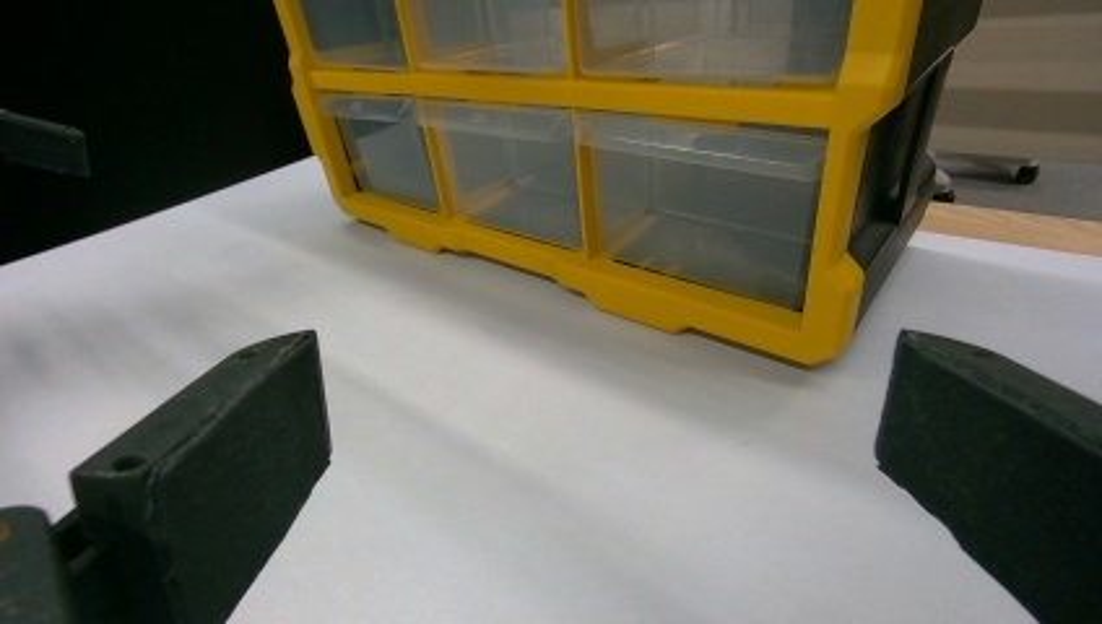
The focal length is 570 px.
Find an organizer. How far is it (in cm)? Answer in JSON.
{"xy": [656, 149], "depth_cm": 24.4}
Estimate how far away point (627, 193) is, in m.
0.28
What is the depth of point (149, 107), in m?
0.87
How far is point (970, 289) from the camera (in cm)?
27.9
